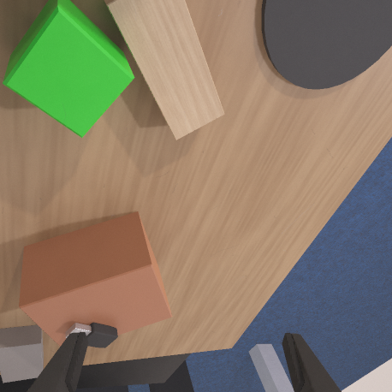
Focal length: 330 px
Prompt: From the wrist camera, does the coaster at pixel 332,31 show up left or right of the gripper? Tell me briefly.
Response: It's right for the coaster at pixel 332,31.

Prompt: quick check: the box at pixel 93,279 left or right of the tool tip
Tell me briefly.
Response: For the box at pixel 93,279, it's left.

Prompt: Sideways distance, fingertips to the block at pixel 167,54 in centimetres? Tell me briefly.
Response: Approximately 0.8 cm left.

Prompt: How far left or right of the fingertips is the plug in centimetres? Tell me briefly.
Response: About 6.1 cm left, I think.

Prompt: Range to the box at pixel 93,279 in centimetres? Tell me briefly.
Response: 20.1 cm, roughly.

